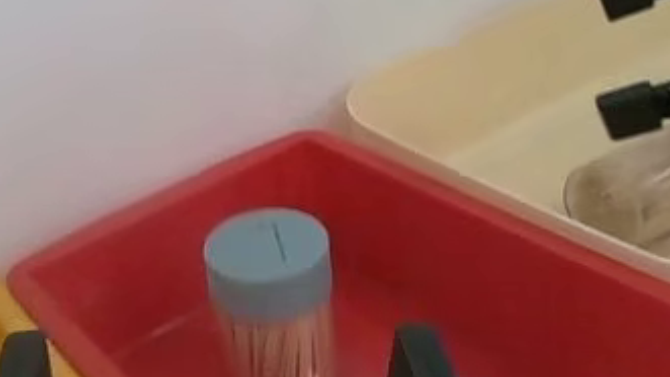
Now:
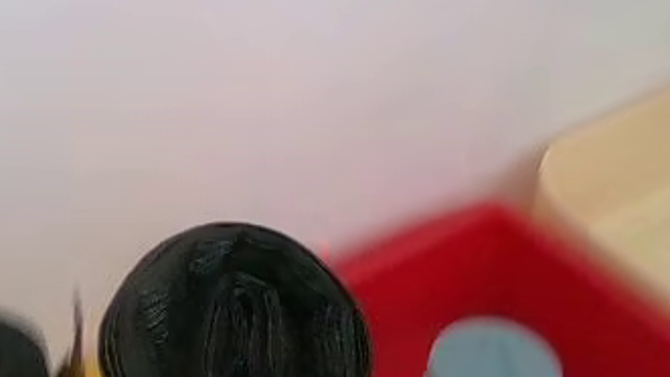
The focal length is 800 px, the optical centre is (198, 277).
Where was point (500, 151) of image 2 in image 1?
[304, 82]
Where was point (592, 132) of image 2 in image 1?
[403, 64]
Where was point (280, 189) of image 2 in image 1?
[58, 115]
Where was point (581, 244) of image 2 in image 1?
[383, 149]
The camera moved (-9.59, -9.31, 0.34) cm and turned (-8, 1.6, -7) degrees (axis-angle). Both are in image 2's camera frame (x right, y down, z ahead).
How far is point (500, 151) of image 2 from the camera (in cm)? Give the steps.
Same point in image 1: (304, 82)
Lens distortion: small
Without the rotation = (304, 82) rotated by (8, -1.6, 7) degrees = (316, -26)
Parallax in x = 316 − 500 = -184 px
Pixels from centre = 316 − 198 = 118 px
Depth = (focal length × move right − pixels from centre × move ahead) / parallax = (800 × (-9.59) − 118 × 0.34) / (-184) = (-7672 − 40.12) / (-184) = -7712.12 / (-184) = 41.9 cm
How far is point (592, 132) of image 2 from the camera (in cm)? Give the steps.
Same point in image 1: (403, 64)
Lens distortion: small
Without the rotation = (403, 64) rotated by (8, -1.6, 7) degrees = (421, -32)
Parallax in x = 421 − 592 = -171 px
Pixels from centre = 421 − 198 = 223 px
Depth = (focal length × move right − pixels from centre × move ahead) / parallax = (800 × (-9.59) − 223 × 0.34) / (-171) = (-7672 − 75.82) / (-171) = -7747.82 / (-171) = 45.3 cm
